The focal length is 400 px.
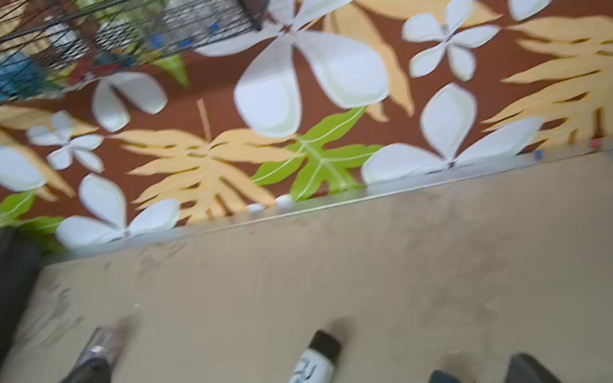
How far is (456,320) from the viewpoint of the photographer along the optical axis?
389 millimetres

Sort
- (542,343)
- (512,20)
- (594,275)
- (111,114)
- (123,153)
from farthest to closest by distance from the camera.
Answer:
1. (123,153)
2. (111,114)
3. (512,20)
4. (594,275)
5. (542,343)

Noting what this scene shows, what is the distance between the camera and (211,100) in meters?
0.49

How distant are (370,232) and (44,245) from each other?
553mm

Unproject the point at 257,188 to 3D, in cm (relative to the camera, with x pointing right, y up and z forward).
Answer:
(-7.0, 0.7, 58.5)

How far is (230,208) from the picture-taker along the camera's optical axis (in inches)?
24.14

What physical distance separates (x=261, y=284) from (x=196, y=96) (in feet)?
0.74

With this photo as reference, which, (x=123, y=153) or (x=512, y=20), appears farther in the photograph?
(x=123, y=153)

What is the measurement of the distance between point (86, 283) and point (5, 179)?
0.624 feet

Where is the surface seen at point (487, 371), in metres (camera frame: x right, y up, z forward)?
(0.150, -0.138, 0.352)

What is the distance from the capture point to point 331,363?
373mm

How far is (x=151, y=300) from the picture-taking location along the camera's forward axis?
1.713 feet

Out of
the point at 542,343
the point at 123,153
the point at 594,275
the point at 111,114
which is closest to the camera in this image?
the point at 542,343

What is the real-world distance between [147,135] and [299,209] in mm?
226

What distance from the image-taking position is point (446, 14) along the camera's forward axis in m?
0.42

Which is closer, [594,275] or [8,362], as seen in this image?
[594,275]

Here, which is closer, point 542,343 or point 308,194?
point 542,343

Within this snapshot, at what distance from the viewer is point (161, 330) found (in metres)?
0.48

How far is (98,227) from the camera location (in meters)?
0.65

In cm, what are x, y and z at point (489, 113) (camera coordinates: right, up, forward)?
(22.4, 9.1, 49.0)

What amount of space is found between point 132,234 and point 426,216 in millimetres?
458

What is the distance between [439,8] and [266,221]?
32.7 cm

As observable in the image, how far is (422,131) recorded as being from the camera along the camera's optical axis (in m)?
0.51
